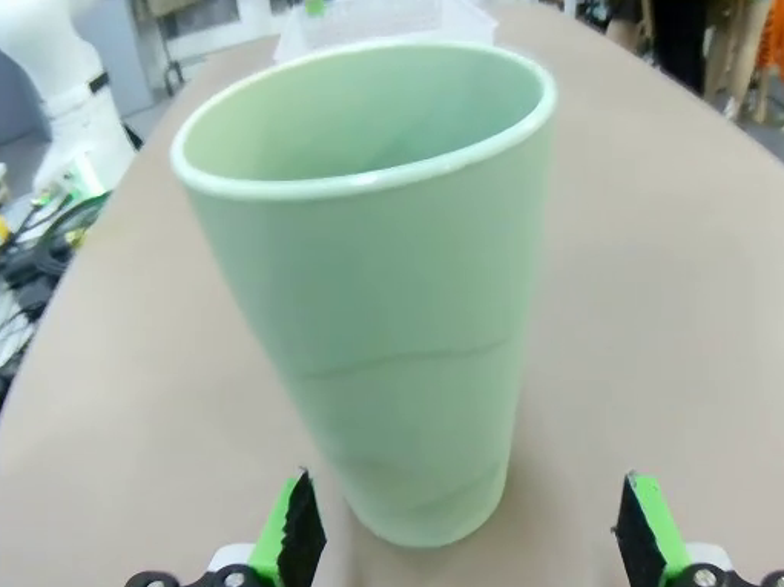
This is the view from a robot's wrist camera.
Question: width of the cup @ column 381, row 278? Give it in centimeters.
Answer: Approx. 7 centimeters.

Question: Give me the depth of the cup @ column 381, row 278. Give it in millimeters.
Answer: Approx. 102 millimeters.

